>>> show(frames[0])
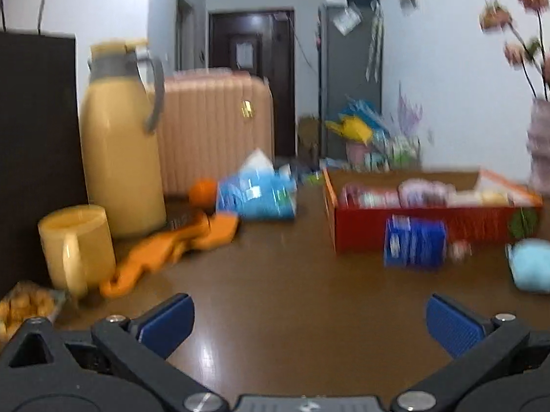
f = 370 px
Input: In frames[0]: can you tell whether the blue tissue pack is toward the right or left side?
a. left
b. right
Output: b
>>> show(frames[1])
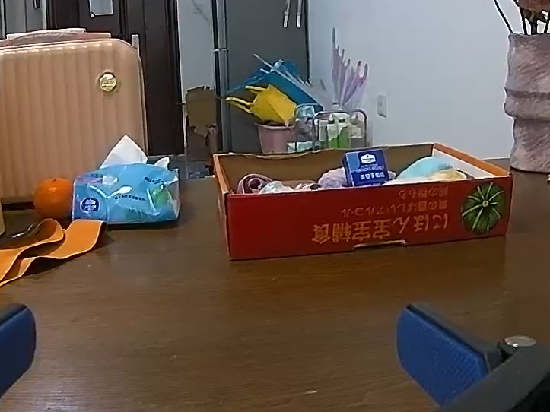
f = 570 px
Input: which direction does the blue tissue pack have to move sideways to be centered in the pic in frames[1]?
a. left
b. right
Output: b
